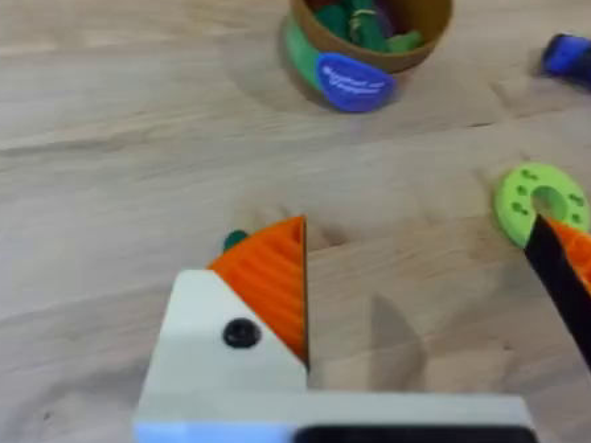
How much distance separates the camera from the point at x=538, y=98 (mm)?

537 mm

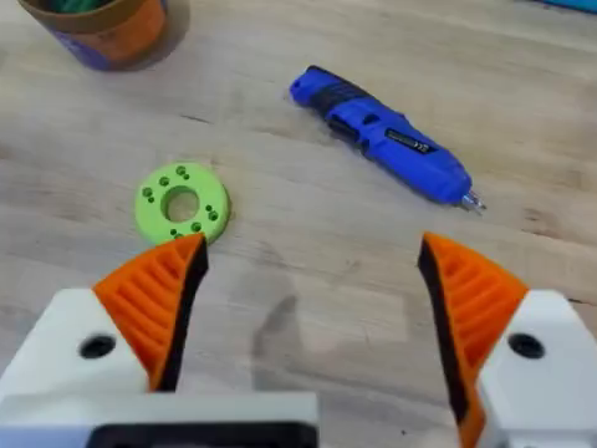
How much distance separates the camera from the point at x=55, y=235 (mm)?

450 mm

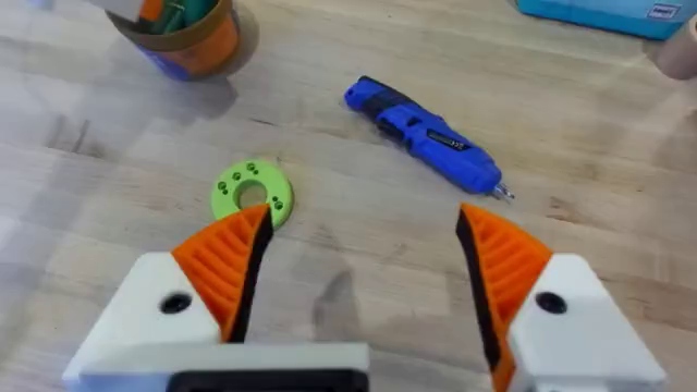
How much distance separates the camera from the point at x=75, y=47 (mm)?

528 mm

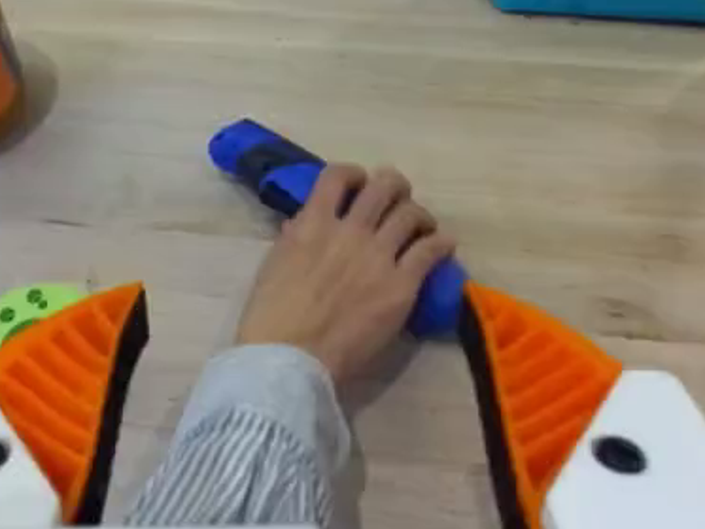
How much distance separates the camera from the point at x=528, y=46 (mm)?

534 mm

